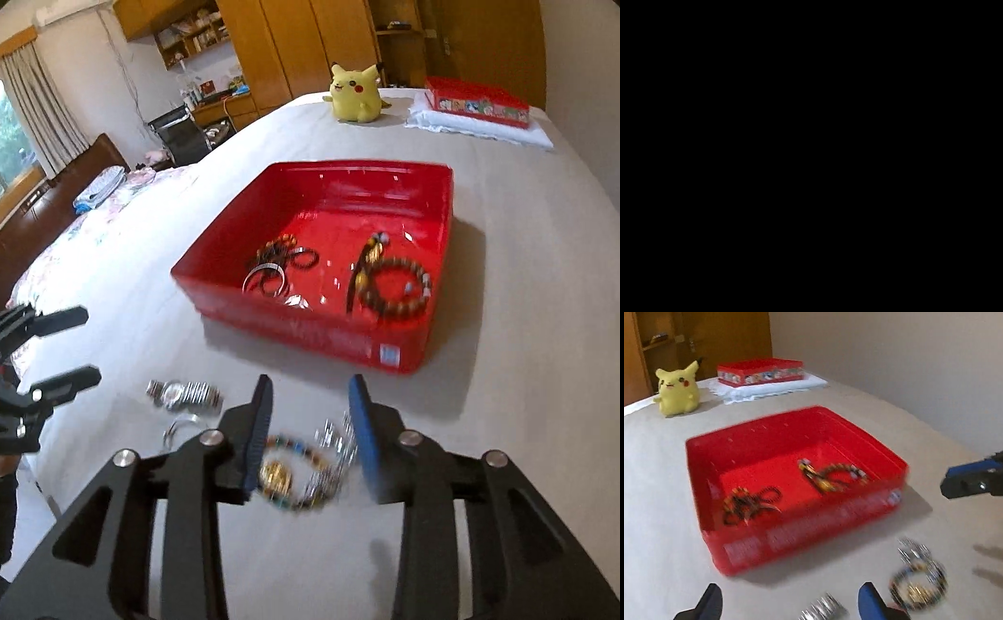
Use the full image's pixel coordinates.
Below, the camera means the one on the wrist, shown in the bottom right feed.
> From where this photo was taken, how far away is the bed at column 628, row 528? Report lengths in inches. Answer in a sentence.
The camera is separated from the bed at column 628, row 528 by 11.2in.
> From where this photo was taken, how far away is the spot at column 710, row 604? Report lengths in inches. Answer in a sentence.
The distance from the camera to the spot at column 710, row 604 is 3.4in.
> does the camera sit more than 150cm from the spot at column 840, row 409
No.
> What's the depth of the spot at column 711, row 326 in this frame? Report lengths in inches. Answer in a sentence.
The z-distance from the camera to the spot at column 711, row 326 is 87.0in.
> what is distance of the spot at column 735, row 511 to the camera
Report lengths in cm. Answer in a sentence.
The spot at column 735, row 511 appears at a camera distance of 31.1cm.
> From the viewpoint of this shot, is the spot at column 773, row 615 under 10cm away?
No.
